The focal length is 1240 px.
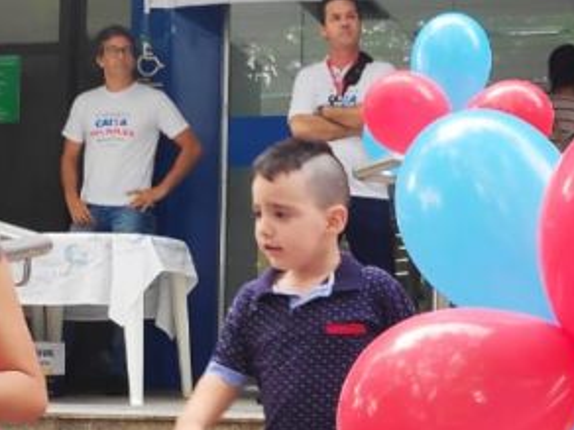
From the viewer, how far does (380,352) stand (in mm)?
1215

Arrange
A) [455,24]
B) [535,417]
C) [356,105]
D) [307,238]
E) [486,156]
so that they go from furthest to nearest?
[356,105] → [455,24] → [307,238] → [486,156] → [535,417]

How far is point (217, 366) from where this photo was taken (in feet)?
8.52

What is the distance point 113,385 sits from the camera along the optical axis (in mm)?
7246

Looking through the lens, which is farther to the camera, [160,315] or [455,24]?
[160,315]

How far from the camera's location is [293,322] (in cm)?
257

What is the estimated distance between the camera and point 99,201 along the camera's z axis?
6898mm

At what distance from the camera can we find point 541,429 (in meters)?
1.17

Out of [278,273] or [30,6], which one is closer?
[278,273]

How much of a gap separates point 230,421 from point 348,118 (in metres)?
1.60

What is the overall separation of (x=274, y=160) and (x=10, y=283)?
2.29ft

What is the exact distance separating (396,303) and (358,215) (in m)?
3.08

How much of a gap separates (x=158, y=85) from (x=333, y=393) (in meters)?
5.27

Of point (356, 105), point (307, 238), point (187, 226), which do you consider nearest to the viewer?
point (307, 238)

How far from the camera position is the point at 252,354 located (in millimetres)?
2618

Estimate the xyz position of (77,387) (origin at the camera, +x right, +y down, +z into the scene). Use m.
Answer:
(-1.21, 1.01, 7.26)

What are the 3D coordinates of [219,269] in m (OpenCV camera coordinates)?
(-0.40, 0.33, 7.41)

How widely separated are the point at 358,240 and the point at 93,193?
1.85 metres

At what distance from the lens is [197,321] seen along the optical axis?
7.37 meters

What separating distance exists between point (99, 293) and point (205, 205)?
1760 mm

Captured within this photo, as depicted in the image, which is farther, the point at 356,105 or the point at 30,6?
the point at 30,6

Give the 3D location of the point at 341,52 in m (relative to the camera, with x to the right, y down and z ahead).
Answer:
(0.25, -0.75, 5.82)

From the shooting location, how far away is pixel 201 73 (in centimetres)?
752
